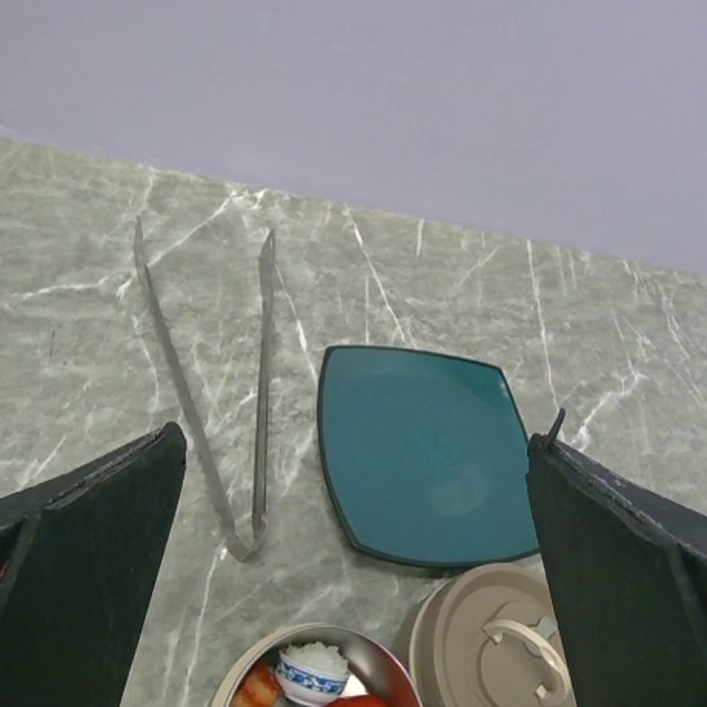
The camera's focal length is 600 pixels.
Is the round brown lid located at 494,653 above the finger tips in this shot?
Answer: no
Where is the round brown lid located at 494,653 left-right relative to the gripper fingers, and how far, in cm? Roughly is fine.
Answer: 7 cm right
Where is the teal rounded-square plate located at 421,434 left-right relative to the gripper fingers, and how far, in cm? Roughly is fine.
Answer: 4 cm right
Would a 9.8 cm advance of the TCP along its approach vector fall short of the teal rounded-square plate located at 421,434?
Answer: yes
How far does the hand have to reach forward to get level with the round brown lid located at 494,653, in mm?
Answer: 13 mm
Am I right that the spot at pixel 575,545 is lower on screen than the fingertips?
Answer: yes
